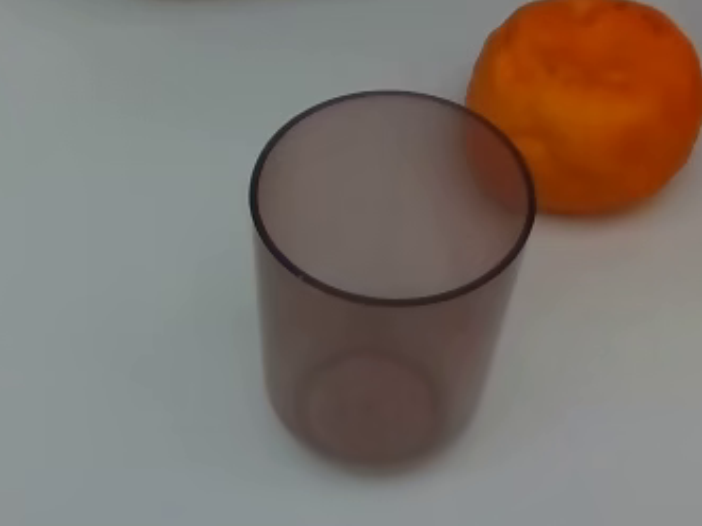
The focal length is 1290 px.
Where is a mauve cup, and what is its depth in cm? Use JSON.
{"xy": [395, 204], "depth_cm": 37.7}
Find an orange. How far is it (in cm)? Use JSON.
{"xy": [588, 77], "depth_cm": 41.6}
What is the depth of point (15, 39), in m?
0.509
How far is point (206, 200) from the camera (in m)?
0.458
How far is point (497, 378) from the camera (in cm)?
41.1
